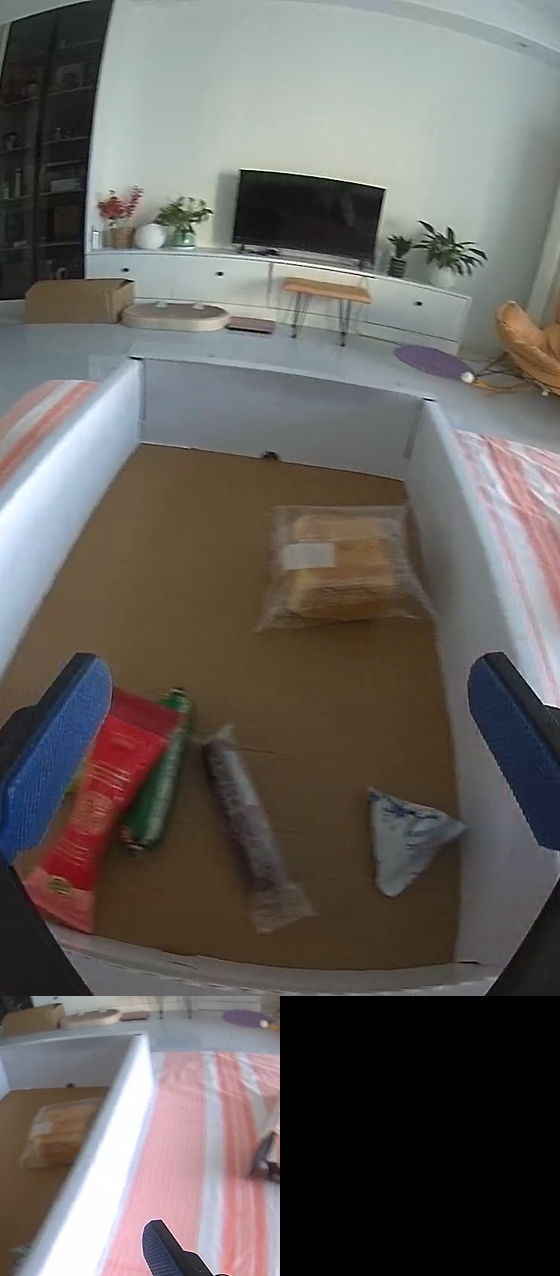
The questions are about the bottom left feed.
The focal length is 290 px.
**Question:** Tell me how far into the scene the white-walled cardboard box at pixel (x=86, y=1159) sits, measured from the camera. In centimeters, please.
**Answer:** About 21.6 cm

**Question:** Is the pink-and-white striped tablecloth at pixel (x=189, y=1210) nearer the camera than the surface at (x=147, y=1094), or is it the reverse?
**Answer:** The pink-and-white striped tablecloth at pixel (x=189, y=1210)

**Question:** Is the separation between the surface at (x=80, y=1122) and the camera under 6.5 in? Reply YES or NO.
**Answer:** NO

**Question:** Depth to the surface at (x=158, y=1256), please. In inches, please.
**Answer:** About 3.8 in

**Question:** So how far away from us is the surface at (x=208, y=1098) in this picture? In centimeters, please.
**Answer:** About 43.7 cm

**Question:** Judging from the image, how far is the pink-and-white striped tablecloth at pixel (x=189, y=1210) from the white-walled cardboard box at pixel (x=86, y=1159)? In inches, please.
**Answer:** About 5.0 in

